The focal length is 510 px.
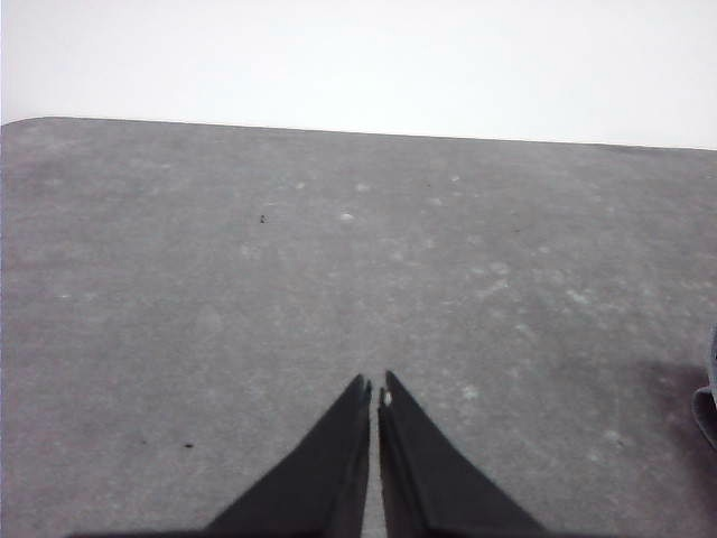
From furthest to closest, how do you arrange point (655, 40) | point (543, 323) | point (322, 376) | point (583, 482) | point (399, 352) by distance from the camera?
1. point (655, 40)
2. point (543, 323)
3. point (399, 352)
4. point (322, 376)
5. point (583, 482)

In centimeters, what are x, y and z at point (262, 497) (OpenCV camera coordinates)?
(-1.6, 3.4, 7.5)

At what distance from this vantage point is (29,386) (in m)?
0.28

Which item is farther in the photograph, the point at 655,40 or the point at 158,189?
the point at 655,40

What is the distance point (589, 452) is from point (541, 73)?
0.55m

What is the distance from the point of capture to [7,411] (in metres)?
0.26

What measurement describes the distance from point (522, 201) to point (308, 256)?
256mm

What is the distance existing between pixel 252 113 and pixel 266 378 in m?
0.49

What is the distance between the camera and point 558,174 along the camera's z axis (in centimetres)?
62.3

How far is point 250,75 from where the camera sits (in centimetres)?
66.7

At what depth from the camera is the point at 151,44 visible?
2.113 ft

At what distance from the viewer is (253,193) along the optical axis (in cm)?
51.5

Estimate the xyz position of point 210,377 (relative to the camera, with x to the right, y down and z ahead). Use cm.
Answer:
(-9.3, 6.2, 29.3)

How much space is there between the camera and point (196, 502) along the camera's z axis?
22.6 centimetres

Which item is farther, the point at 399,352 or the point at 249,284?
the point at 249,284

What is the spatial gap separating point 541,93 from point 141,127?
531mm

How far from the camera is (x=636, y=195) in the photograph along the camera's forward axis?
0.58 meters

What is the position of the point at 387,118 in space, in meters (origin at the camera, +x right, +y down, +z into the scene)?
(0.019, -0.207, 0.702)

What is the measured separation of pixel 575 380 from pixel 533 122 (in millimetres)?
494

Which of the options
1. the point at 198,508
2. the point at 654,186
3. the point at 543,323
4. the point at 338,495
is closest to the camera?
the point at 338,495

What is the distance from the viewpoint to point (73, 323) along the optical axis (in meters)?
0.32

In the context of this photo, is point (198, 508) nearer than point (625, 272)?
Yes

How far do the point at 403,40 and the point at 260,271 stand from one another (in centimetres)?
41.0
